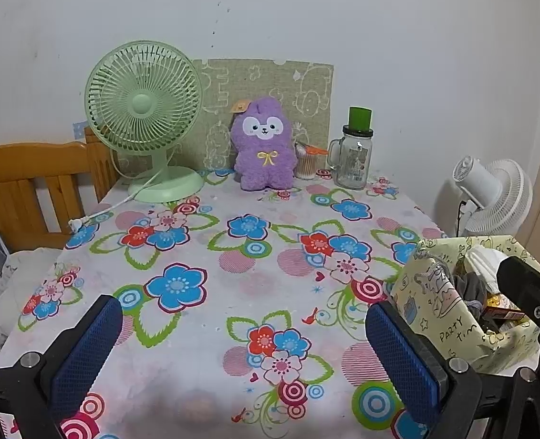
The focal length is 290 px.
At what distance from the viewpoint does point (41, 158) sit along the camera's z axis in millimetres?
607

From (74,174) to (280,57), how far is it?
2.053 ft

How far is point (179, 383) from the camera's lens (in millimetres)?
246

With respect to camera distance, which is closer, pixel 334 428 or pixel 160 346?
pixel 334 428

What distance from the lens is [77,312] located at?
11.89 inches

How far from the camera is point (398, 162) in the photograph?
815 millimetres

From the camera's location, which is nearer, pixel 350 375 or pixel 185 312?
pixel 350 375

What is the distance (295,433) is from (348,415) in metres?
0.05

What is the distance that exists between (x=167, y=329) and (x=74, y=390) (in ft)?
0.85

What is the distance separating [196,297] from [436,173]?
0.85 metres

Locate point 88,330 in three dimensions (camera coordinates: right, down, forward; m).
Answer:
(-0.058, 0.037, 0.077)

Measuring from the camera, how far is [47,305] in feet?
0.98

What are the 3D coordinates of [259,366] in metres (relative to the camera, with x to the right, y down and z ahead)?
(-0.008, 0.149, 0.273)

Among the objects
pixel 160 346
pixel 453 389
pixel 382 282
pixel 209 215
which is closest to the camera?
pixel 453 389

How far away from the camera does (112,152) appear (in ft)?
2.17

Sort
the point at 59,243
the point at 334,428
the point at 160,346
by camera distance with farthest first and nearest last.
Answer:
1. the point at 59,243
2. the point at 160,346
3. the point at 334,428

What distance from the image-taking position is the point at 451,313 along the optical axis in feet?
0.75

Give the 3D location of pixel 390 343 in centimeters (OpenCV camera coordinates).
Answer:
(4.3, 4.3, 9.0)

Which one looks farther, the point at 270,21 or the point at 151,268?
the point at 270,21

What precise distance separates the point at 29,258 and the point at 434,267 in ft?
2.43

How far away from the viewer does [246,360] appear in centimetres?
27.8

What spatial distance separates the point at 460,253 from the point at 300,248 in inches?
9.54

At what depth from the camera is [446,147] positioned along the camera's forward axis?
810 millimetres
